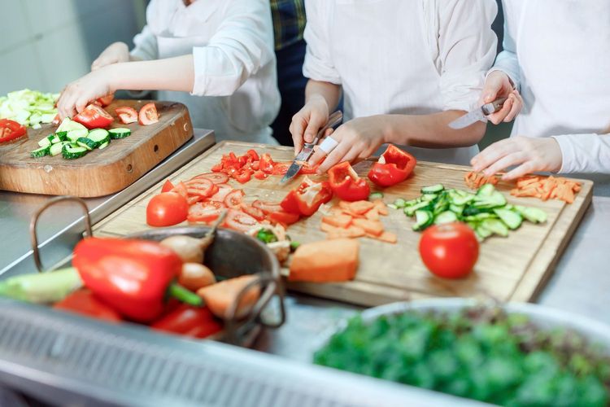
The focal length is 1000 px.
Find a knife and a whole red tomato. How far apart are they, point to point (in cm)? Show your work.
Knife: pixel (310, 147), depth ≈ 147.6 cm
Whole red tomato: pixel (449, 250), depth ≈ 108.9 cm
Gap across the image ≈ 20.0 cm
Depth gap = 147.6 − 108.9 = 38.7 cm
Distance = √(gap across the image² + depth gap²) = √(20.0² + 38.7²) = 43.6 cm
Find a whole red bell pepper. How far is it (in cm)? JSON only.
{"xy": [131, 275], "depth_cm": 96.7}
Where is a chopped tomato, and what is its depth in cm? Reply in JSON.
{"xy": [167, 209], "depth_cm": 130.8}
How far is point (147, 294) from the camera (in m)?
0.962
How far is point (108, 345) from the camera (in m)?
0.888
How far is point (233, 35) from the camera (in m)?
1.659
